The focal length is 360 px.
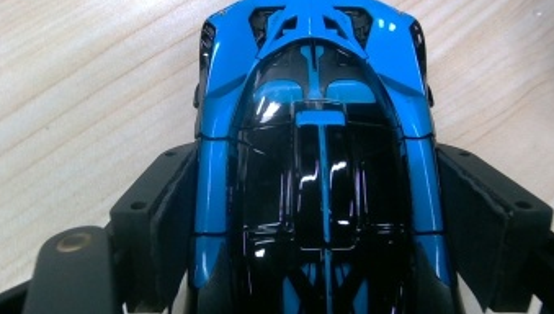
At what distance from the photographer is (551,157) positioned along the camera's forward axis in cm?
12.0

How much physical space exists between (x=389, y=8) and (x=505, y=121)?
6.4 centimetres

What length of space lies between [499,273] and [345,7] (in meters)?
0.07

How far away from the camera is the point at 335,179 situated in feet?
0.24

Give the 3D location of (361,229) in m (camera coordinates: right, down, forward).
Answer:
(0.017, 0.014, 0.071)

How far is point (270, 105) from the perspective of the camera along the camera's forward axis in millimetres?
84

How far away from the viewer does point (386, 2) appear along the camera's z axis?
13.9 centimetres

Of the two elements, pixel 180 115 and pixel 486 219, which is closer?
pixel 486 219

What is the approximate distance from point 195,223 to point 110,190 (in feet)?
0.16

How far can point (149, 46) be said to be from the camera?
13.0 cm

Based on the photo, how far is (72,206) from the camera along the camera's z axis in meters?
0.11

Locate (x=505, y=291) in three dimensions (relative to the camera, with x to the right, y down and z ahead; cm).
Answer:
(4.2, 2.5, 6.6)

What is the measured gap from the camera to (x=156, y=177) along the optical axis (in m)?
0.07

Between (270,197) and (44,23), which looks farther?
(44,23)

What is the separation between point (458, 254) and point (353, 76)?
48 mm

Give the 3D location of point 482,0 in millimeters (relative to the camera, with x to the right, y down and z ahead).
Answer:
(84, -64, 141)

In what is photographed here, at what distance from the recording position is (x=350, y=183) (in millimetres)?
73

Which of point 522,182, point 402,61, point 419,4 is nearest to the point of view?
point 402,61

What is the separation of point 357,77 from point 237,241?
49 mm

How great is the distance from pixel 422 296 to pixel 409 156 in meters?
0.03

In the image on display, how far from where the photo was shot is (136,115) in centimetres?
12.1

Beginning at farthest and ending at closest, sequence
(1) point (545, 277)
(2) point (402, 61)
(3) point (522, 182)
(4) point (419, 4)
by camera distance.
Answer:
(4) point (419, 4)
(3) point (522, 182)
(2) point (402, 61)
(1) point (545, 277)

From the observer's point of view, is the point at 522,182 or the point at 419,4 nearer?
the point at 522,182
